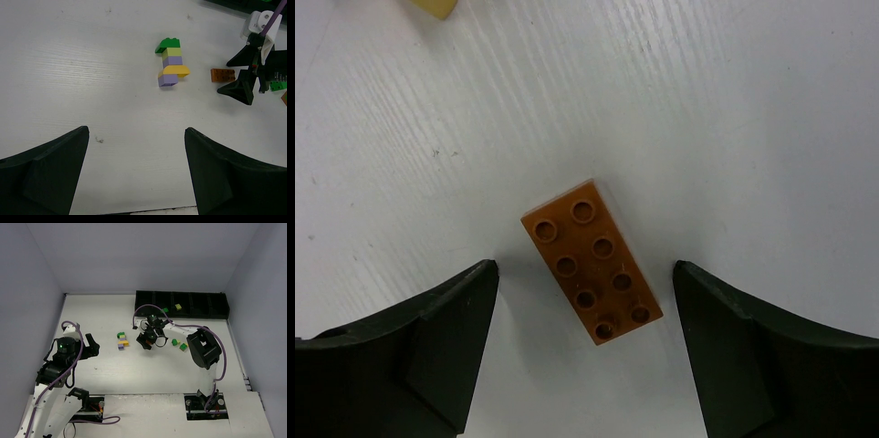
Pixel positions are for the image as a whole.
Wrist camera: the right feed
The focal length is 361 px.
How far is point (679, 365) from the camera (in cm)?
16.2
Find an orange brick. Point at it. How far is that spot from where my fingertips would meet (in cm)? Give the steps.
Where the fingertips would meet: at (583, 268), depth ≈ 14.9 cm
Orange brick: at (591, 274), depth ≈ 14.0 cm
Ahead = object depth - fingertip depth = 14.0 - 14.9 = -0.9 cm
Right of the fingertips ≈ 0.3 cm
Down from the fingertips ≈ 0.1 cm
Straight-line distance = √(ahead² + right² + down²) = √((-0.9)² + 0.3² + 0.1²) = 1.0 cm
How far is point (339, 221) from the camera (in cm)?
14.8
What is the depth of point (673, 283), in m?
0.15
